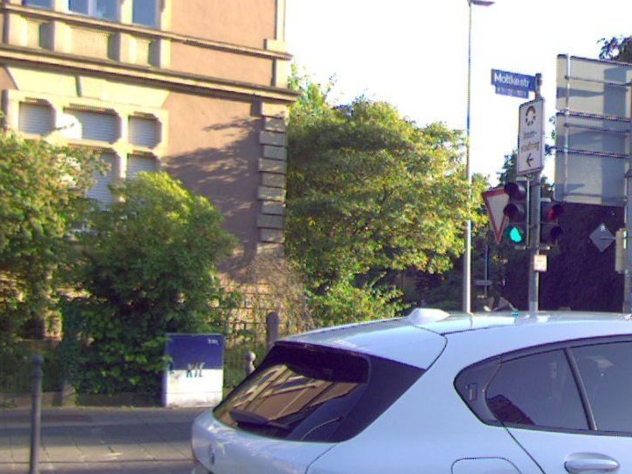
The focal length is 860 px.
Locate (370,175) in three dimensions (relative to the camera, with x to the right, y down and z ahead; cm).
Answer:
(123, -129, 1908)

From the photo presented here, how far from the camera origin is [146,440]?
10.0m

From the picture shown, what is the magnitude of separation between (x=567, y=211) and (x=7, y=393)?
162 feet

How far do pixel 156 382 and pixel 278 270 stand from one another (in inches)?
149

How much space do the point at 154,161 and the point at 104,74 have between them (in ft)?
5.84

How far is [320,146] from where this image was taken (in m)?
19.1

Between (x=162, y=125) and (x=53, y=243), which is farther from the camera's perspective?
(x=162, y=125)

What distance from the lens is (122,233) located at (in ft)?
44.3

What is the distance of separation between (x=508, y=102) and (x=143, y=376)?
6.60 metres

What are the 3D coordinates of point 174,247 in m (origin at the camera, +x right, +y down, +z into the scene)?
(-1.89, 0.15, 12.90)

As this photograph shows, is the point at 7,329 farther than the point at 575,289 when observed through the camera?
No

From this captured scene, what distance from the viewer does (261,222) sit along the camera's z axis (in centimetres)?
1892

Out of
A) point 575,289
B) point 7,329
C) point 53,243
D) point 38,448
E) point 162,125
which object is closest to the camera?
point 38,448

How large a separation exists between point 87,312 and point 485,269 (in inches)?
2504

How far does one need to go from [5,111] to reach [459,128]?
8.88 m

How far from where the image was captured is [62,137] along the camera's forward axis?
17.9m

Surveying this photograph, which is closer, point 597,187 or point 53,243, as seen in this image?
point 53,243

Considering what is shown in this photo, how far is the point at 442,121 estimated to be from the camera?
762 inches

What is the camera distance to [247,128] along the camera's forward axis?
62.4 feet

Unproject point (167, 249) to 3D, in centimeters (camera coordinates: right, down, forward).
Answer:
(-199, 20, 1297)

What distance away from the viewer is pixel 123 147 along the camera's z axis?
722 inches

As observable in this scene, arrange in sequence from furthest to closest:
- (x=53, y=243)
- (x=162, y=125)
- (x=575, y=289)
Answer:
(x=575, y=289) → (x=162, y=125) → (x=53, y=243)

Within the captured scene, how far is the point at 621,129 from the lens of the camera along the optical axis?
17.2m
